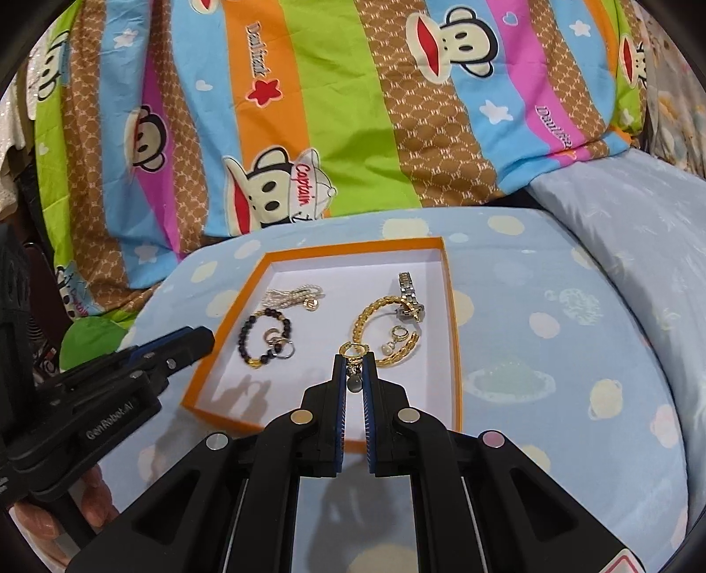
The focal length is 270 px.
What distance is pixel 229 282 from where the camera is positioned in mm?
352

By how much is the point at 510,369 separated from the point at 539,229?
0.735 ft

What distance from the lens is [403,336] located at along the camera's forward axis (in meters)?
0.224

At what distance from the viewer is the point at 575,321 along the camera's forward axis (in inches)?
7.45

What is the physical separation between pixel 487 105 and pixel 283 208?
433 millimetres

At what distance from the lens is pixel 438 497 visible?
0.142 ft

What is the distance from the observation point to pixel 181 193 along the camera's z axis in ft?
1.681

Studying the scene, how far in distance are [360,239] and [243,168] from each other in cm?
27.1

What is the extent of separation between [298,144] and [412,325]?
15.44 inches

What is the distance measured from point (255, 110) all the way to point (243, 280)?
1.113ft

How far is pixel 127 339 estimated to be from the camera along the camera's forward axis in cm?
31.8

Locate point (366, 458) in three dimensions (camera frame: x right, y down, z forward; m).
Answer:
(0.008, 0.107, 0.159)

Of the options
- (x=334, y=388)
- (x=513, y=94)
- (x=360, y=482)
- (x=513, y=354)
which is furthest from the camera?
(x=513, y=94)

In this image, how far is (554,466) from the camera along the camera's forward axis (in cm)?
11.6

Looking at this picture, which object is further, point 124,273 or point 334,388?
point 124,273

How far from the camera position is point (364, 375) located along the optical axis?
0.110 metres

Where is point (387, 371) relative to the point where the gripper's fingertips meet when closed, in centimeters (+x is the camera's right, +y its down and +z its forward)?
(2.4, 2.1, 7.7)

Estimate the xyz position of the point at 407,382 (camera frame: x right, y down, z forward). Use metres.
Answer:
(0.039, 0.064, 0.195)

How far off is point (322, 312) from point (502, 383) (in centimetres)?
17.7

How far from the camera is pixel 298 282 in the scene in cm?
31.4

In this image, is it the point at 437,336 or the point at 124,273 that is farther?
the point at 124,273

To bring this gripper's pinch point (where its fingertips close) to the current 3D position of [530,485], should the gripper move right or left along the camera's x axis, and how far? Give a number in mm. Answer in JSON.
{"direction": "right", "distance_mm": 40}

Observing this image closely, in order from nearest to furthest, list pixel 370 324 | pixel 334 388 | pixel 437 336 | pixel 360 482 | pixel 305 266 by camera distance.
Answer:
pixel 334 388, pixel 360 482, pixel 437 336, pixel 370 324, pixel 305 266

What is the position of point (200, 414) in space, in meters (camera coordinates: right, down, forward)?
(-0.124, 0.095, 0.181)

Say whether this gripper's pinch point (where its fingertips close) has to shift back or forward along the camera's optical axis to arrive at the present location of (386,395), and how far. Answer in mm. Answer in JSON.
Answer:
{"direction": "back", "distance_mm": 41}

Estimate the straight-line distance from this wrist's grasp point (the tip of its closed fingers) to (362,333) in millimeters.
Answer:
110

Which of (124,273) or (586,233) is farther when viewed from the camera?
(124,273)
